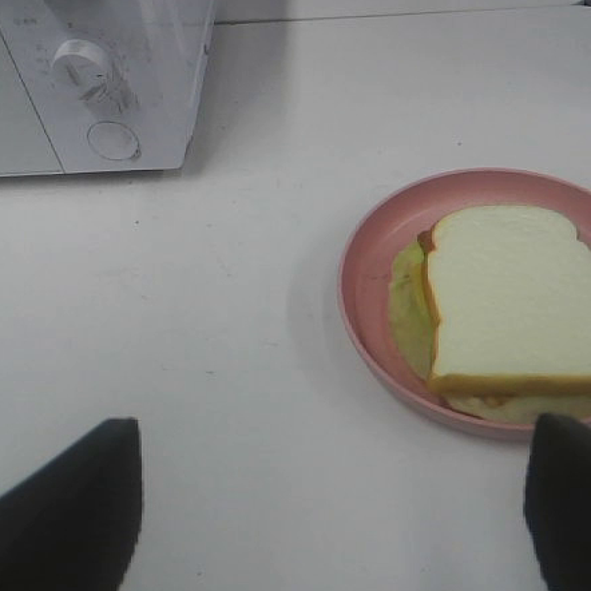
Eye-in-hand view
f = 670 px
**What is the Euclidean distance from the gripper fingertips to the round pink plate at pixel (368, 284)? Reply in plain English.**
My estimate: 32.7 cm.

